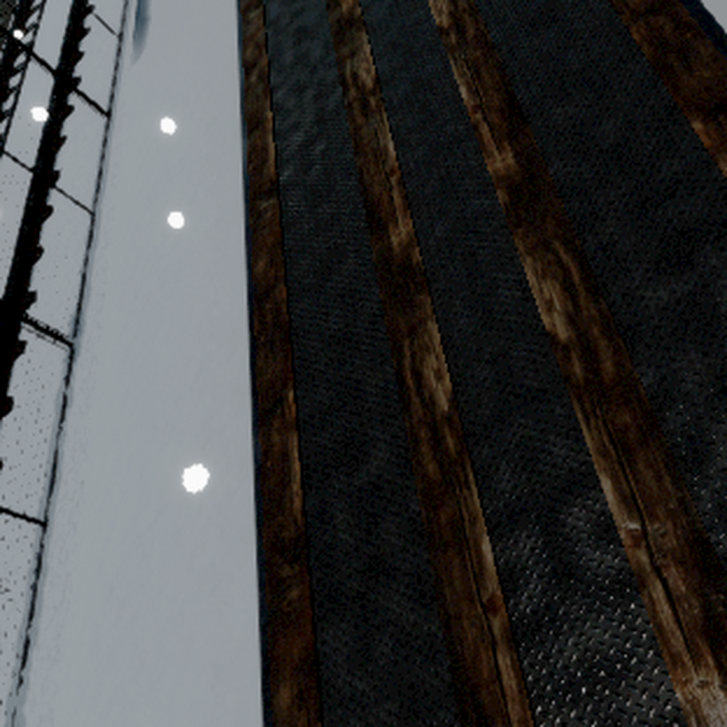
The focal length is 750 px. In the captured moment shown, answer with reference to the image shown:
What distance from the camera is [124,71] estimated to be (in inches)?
455

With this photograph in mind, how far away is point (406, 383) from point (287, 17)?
126 inches

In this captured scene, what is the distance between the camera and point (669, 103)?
241 centimetres

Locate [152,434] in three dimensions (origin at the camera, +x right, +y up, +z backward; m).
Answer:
(-1.63, -0.62, -6.42)

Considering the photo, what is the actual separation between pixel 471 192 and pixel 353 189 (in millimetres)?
727

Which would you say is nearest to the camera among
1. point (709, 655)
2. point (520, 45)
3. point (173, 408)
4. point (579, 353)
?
point (709, 655)

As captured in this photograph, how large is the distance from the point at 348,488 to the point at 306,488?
0.67ft

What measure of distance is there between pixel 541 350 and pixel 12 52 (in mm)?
16027

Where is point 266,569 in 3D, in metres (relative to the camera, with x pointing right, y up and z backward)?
(-0.31, -0.70, -2.55)

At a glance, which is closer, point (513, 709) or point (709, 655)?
point (709, 655)

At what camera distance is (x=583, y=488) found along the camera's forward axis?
6.19 feet

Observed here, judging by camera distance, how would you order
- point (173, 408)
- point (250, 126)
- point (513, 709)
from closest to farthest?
1. point (513, 709)
2. point (250, 126)
3. point (173, 408)

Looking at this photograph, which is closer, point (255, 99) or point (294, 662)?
point (294, 662)

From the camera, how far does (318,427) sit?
9.10ft

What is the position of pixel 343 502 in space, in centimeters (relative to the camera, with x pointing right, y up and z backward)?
(-5, -47, -249)

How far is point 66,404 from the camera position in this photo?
745 cm

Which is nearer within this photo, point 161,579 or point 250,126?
point 250,126

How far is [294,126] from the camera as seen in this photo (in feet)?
13.6

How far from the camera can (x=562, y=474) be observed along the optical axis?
6.42ft

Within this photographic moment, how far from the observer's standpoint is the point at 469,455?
2207mm

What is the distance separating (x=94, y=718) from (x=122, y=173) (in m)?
6.56

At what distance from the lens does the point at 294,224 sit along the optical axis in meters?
3.63

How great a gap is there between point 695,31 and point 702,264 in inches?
37.7
